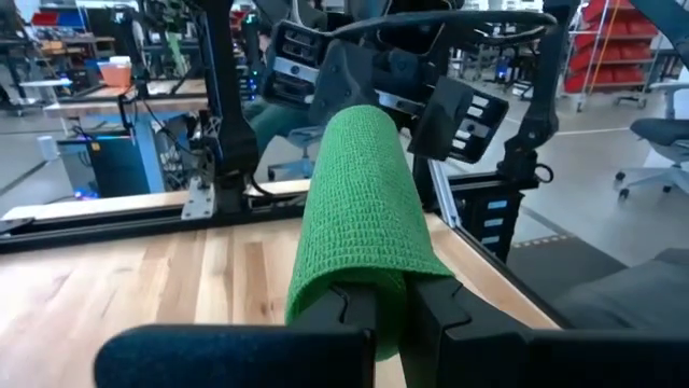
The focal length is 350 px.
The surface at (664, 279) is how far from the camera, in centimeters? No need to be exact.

about 54 cm

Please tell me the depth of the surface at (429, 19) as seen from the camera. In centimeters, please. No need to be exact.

about 23 cm

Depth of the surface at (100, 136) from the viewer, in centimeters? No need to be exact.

about 197 cm

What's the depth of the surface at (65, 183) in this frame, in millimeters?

about 2612 mm

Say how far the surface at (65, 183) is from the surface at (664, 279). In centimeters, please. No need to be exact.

about 335 cm

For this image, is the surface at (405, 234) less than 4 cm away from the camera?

nope

